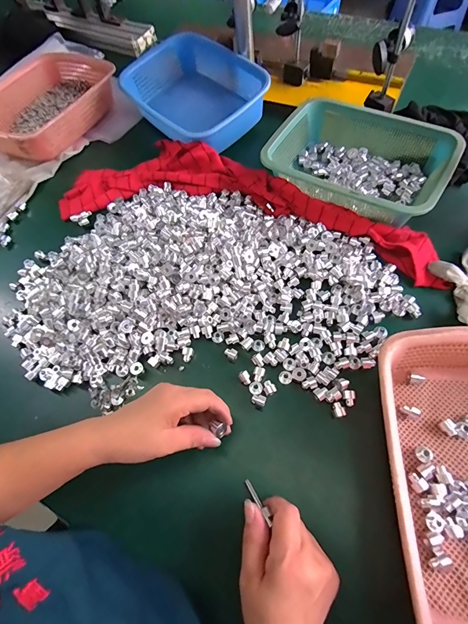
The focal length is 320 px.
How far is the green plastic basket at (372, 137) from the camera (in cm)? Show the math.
Edge pixels: (274, 132), (445, 189)
Real size ≈ 29.4 cm
Apparent size = √((445 - 274)² + (189 - 132)²) = 180 px
Depth = focal length × real size / apparent size = 320 × 29.4 / 180 = 52.3 cm
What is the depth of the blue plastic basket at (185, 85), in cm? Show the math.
Edge pixels: (136, 59), (256, 124)
Real size ≈ 27.7 cm
Apparent size = √((256 - 136)² + (124 - 59)²) = 136 px
Depth = focal length × real size / apparent size = 320 × 27.7 / 136 = 65.2 cm
